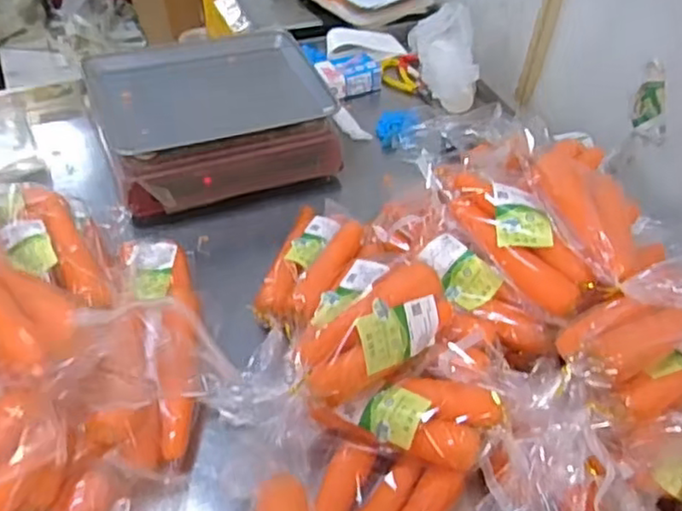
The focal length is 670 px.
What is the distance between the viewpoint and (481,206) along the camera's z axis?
764 mm

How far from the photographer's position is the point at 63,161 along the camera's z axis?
3.587ft

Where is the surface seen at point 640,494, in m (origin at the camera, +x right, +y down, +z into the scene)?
(0.290, 0.231, 0.613)

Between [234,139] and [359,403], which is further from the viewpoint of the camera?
[234,139]

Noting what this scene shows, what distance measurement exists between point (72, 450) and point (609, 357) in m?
0.52

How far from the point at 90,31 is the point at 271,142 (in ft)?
4.59

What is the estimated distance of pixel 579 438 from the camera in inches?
24.91

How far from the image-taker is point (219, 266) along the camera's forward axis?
925 mm

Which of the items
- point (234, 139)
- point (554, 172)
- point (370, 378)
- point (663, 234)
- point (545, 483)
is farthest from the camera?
point (234, 139)

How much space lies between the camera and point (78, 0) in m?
2.33

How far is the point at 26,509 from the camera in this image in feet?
1.96

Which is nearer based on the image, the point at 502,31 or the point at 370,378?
the point at 370,378

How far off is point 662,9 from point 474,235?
19.02 inches

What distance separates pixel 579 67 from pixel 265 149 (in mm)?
544

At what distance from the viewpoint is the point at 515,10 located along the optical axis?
1.28m

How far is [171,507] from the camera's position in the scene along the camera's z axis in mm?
679

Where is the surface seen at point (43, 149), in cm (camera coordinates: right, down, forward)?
(-45.6, -15.7, 109.5)

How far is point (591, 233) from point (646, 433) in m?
0.21

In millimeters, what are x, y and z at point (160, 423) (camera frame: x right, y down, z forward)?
(-189, 180, 707)

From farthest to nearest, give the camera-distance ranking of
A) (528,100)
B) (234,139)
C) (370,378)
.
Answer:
1. (528,100)
2. (234,139)
3. (370,378)

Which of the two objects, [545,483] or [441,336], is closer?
[545,483]

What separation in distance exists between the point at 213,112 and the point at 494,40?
2.047 ft

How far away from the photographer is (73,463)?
0.64m
